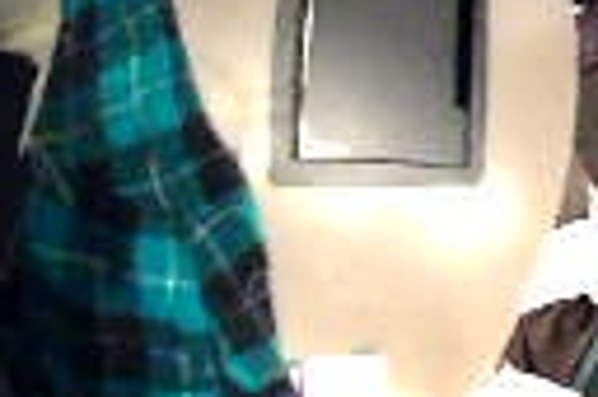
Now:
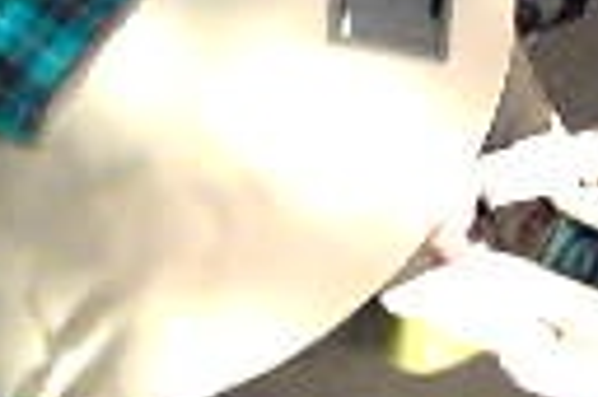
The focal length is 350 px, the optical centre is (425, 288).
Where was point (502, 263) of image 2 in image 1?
[529, 386]
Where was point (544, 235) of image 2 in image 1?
[579, 344]
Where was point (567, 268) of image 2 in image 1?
out of view
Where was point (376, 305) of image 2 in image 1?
hidden
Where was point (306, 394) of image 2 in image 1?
out of view
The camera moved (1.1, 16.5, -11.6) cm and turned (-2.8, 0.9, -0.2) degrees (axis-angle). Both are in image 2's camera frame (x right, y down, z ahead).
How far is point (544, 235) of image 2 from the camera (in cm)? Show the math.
Match in image 1: (579, 344)
Lens distortion: too large to triangulate
Depth by eye ≈ 66.5 cm
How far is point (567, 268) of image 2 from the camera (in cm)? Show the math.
Match in image 1: out of view, so can't triangulate
Depth by eye ≈ 65.9 cm
